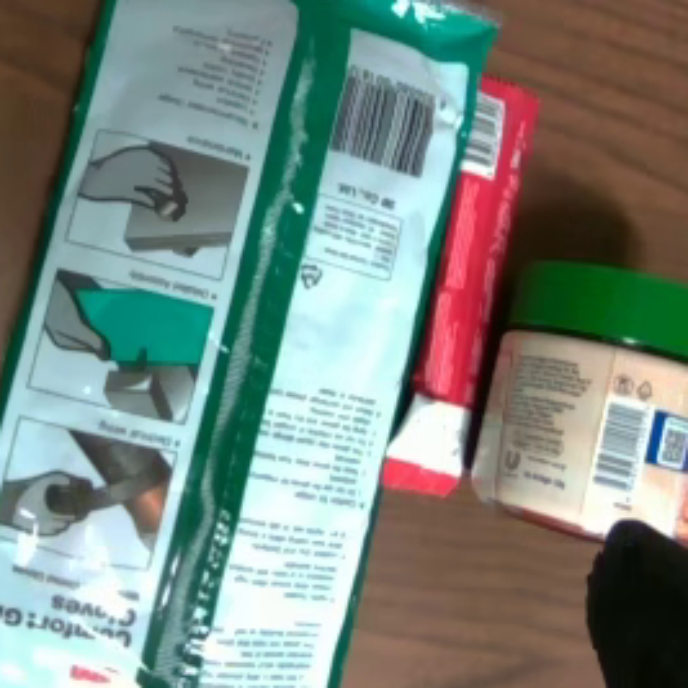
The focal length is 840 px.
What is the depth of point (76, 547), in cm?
25.9
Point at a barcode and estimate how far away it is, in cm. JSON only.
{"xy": [385, 112], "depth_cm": 29.0}
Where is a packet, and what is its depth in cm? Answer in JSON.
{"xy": [163, 552], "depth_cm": 26.4}
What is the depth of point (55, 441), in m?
0.259
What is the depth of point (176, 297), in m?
0.267
